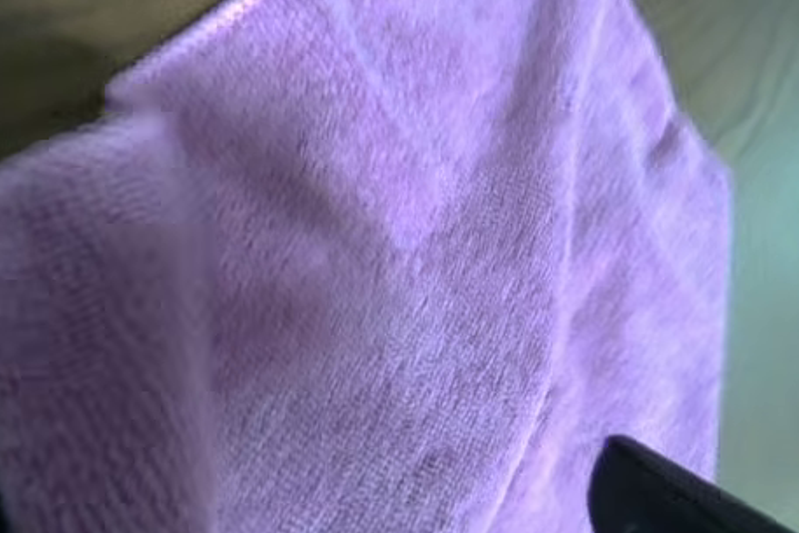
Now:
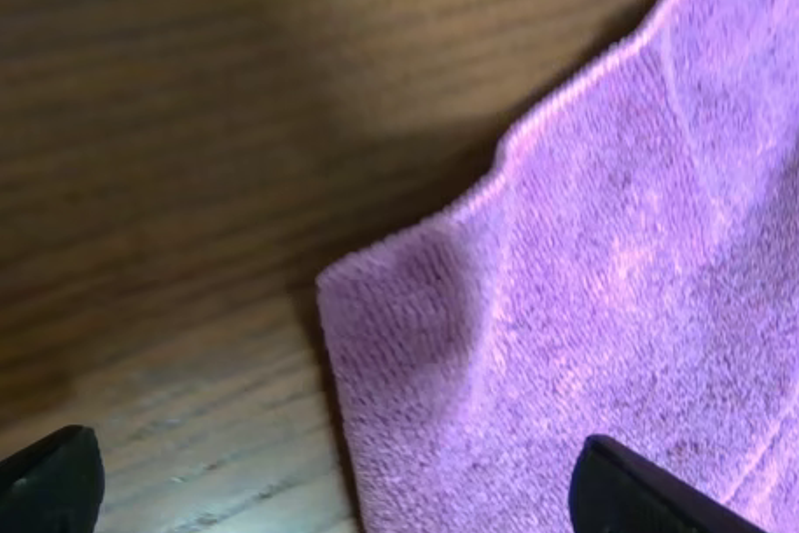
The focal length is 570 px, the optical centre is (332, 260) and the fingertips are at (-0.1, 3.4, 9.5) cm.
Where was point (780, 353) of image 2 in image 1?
[529, 320]
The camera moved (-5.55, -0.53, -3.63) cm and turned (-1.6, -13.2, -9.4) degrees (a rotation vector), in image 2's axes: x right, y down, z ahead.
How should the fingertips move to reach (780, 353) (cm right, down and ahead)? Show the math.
In image 1: (529, 320)
Lens distortion: small
Without the rotation = (529, 320) rotated by (1.6, 13.2, 9.4) degrees = (677, 356)
Shift in x = 677 − 780 = -103 px
Pixels from centre = 677 − 332 = 345 px
Depth = (focal length × move right − pixels from centre × move ahead) / shift = (570 × (-5.55) − 345 × (-3.63)) / (-103) = (-3163.5 − (-1252.35)) / (-103) = -1911.15 / (-103) = 18.6 cm
Right of the camera ≈ 14.8 cm
Down from the camera ≈ 3.1 cm
From the fingertips = (right, down, depth) − fingertips = (14.8, 3.1, 18.6) − (-0.1, 3.4, 9.5) = (14.9, -0.3, 9.1) cm
Between the fingers? no
